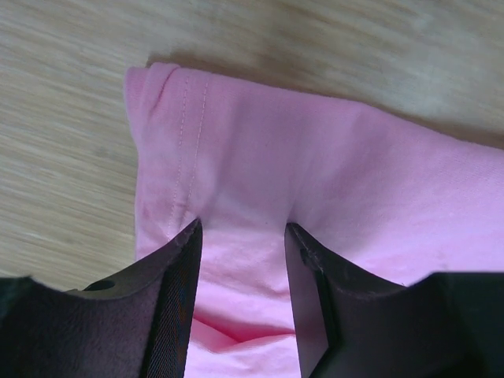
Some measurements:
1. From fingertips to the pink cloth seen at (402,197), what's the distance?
0.071 metres
